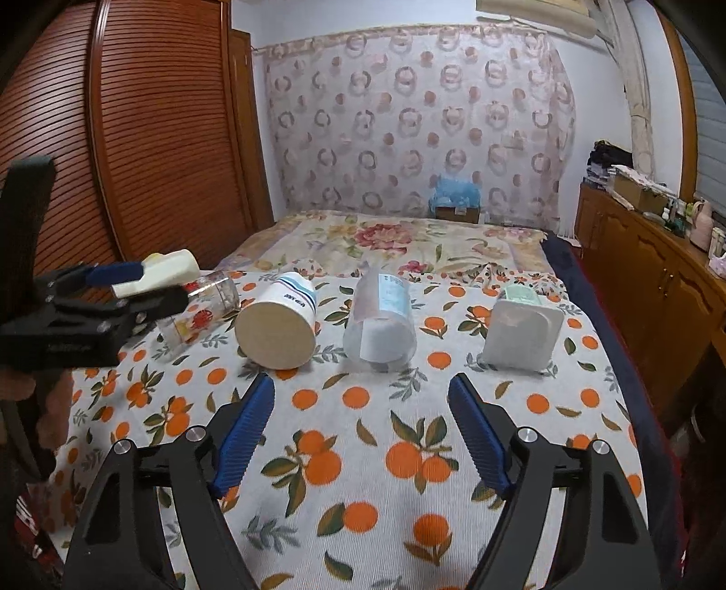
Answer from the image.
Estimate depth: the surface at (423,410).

0.199m

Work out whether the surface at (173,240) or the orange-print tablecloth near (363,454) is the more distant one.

the surface at (173,240)

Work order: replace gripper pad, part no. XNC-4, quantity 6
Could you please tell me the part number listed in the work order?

XNC-4

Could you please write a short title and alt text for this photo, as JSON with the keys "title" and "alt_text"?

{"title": "Containers on a Fruit-Print Cloth", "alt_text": "Several containers lie on a white cloth printed with oranges and leaves, with black gripper fingers in the foreground and a patterned curtain behind."}

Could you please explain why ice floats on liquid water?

Ice floats because water expands as it freezes, making ice less dense than liquid water.

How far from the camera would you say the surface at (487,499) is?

0.132m

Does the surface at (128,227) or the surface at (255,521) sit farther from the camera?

the surface at (128,227)

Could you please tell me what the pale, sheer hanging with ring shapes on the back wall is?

A curtain

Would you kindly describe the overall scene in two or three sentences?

This is an indoor room where several cups and plastic containers rest on a white cloth printed with oranges and green leaves. Black gripper fingers with blue pads reach in from the bottom, and another dark device held by a hand is at the left. In the background are a curtain with ring patterns, brown slatted doors on the left and a wooden cabinet on the right.

